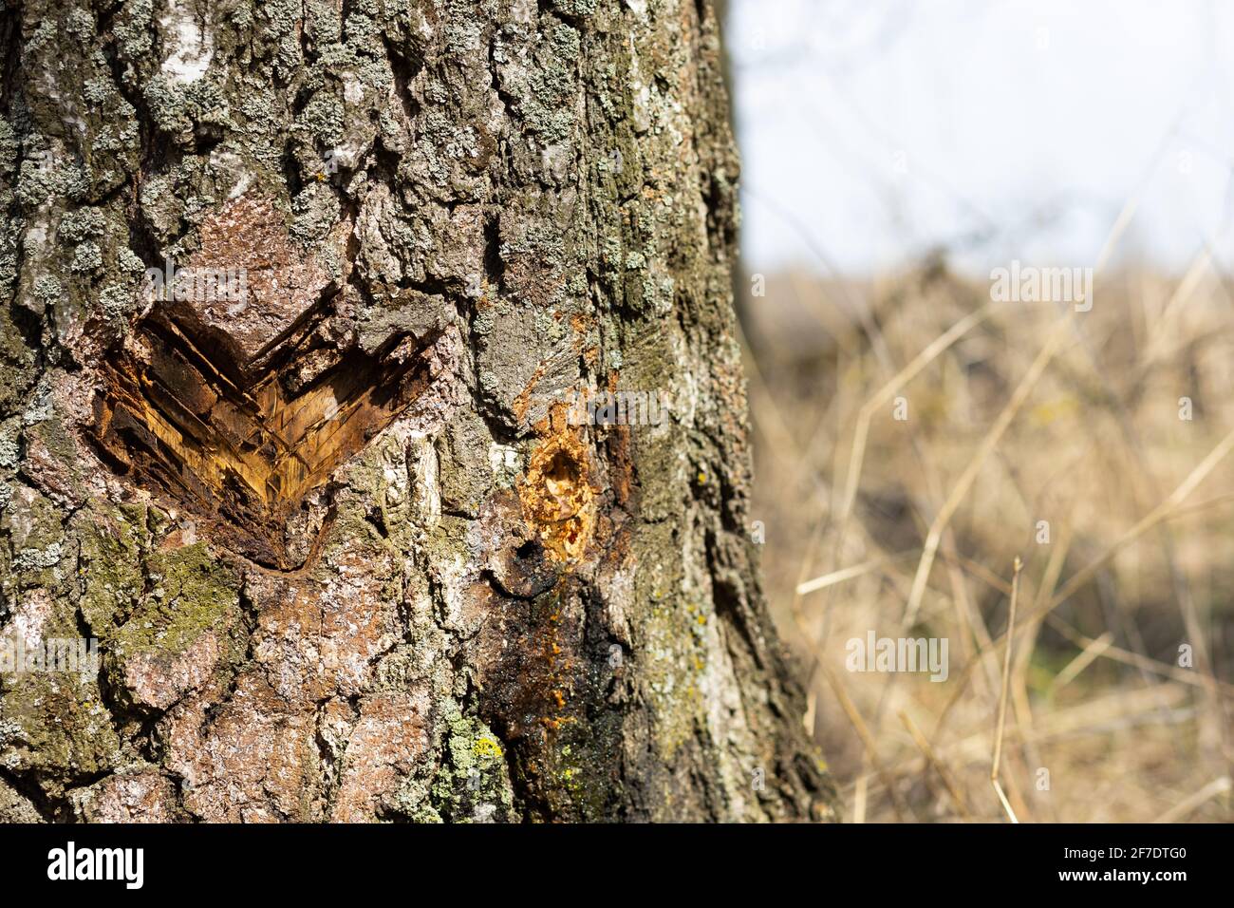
depth from camera for the v-shaped cut in bark at [242, 425]
[A] 29.0cm
[B] 44.5cm
[B] 44.5cm
